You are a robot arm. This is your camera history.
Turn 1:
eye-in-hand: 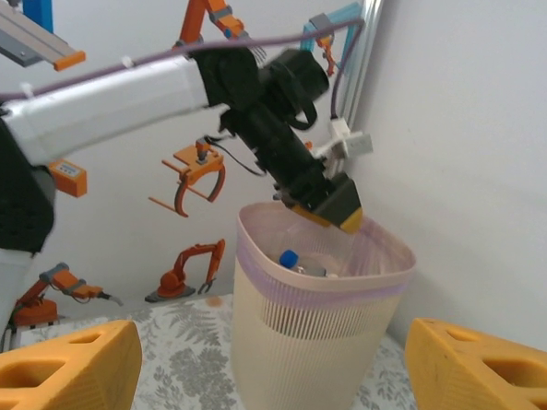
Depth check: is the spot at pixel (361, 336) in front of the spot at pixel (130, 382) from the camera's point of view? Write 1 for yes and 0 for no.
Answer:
0
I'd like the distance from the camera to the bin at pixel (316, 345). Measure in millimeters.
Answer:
Approximately 502 mm.
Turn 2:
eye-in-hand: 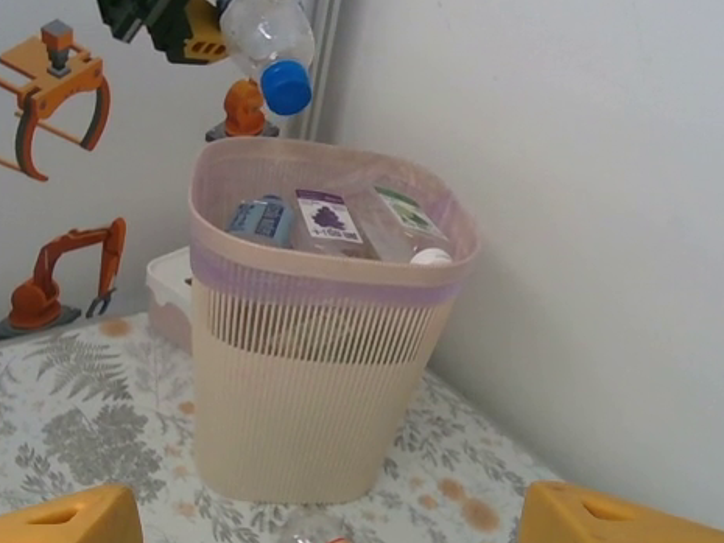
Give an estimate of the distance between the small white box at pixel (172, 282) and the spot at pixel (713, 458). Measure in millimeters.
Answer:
I'd say 642 mm.
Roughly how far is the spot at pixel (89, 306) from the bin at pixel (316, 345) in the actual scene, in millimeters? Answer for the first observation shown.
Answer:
Close to 551 mm.
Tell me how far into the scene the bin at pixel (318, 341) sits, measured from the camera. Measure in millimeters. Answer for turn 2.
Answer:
I'd estimate 489 mm.
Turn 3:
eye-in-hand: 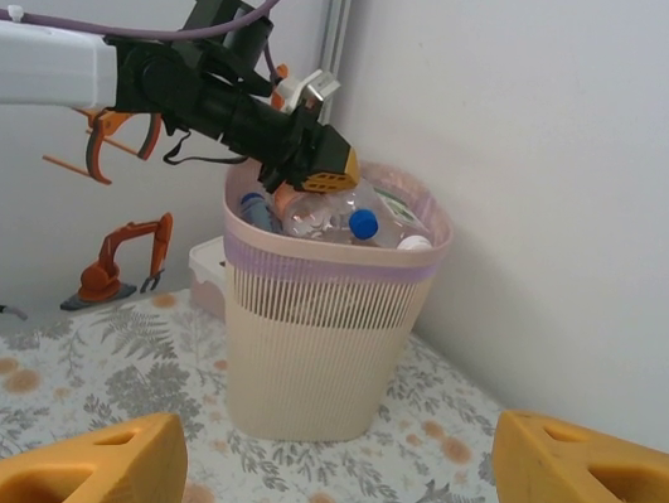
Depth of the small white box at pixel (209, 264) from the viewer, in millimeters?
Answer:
Roughly 790 mm.
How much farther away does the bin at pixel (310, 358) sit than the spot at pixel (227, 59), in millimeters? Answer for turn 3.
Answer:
119 mm.
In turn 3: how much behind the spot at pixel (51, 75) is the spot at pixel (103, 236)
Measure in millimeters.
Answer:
That's about 450 mm.
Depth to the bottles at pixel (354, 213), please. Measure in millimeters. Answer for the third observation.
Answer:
The camera is 550 mm from the bottles at pixel (354, 213).
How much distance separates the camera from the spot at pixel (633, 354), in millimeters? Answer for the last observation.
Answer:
That's 635 mm.
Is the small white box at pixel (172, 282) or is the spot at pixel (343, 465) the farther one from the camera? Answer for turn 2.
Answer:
Looks like the small white box at pixel (172, 282).
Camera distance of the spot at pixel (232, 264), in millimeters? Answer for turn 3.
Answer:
Depth: 511 mm.
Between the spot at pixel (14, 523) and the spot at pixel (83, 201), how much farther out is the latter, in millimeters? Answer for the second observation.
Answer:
Close to 704 mm.
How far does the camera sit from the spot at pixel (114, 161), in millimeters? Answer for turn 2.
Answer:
781 mm from the camera.
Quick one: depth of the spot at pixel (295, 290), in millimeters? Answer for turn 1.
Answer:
Its depth is about 454 mm.
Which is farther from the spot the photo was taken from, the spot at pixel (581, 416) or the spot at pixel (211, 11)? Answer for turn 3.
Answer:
Probably the spot at pixel (581, 416).
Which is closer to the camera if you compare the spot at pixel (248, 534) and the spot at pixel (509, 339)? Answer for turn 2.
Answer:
That would be the spot at pixel (248, 534).
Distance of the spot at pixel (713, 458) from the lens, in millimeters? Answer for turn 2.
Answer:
Looks like 647 mm.
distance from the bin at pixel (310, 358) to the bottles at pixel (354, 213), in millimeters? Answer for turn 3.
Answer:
I'd say 166 mm.
